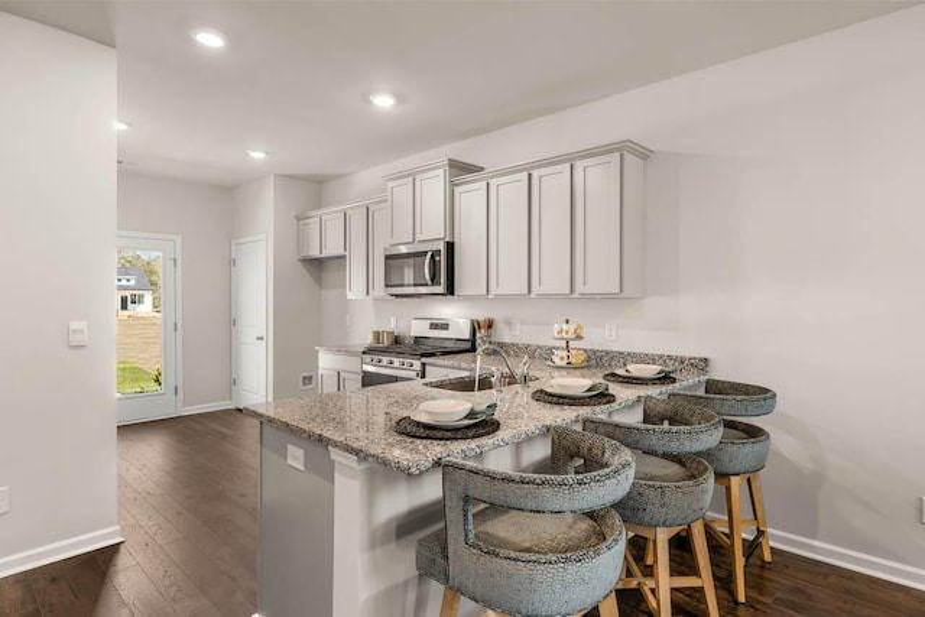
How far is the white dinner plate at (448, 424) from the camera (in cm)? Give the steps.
Edges: (408, 417), (487, 418)
True size ≈ 27.0 cm
Apparent size = sqrt((487 - 408)^2 + (418 - 417)^2) = 79 px
Focal length ≈ 510 px
Distance = focal length * true size / apparent size = 510 * 27.0 / 79 = 174.3 cm
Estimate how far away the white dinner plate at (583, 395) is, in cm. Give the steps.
Edges: (543, 391), (605, 387)
True size ≈ 27.6 cm
Apparent size = sqrt((605 - 543)^2 + (391 - 387)^2) = 62 px
Distance = focal length * true size / apparent size = 510 * 27.6 / 62 = 227.0 cm
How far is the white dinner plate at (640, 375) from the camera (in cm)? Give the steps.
Edges: (610, 374), (669, 373)
True size ≈ 33.1 cm
Apparent size = sqrt((669 - 610)^2 + (374 - 373)^2) = 59 px
Distance = focal length * true size / apparent size = 510 * 33.1 / 59 = 286.1 cm
